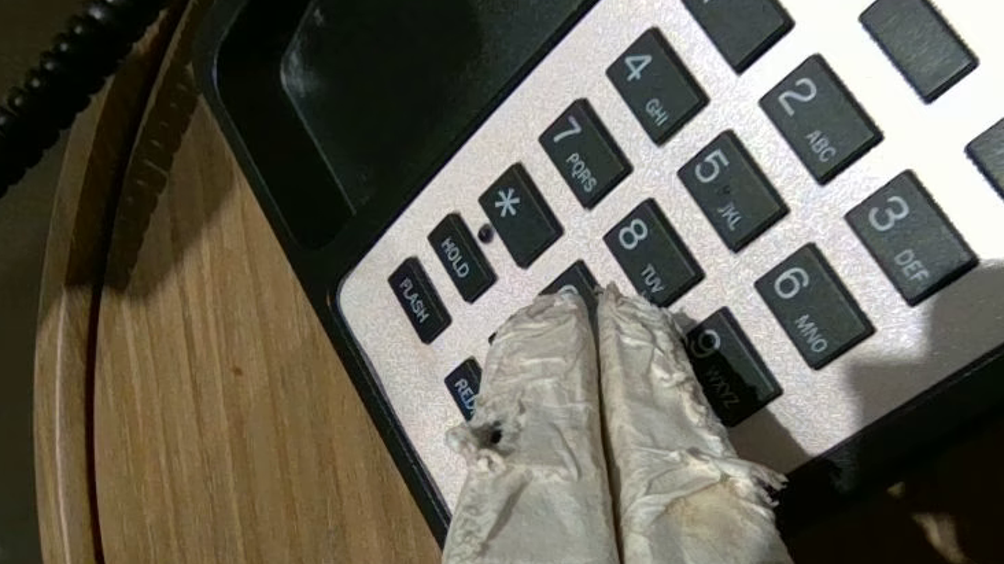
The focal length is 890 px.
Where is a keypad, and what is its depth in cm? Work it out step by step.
Pixel: (641, 239)
Edges: (625, 217), (679, 295)
Size in the image = sqrt((679 - 625)^2 + (295 - 217)^2) = 95 px
Physical size ≈ 1.5 cm
Distance from the camera = focal length * physical size / size in the image = 890 * 1.5 / 95 = 14.1 cm
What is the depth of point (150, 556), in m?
0.258
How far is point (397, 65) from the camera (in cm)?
16.9
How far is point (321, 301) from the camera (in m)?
0.177
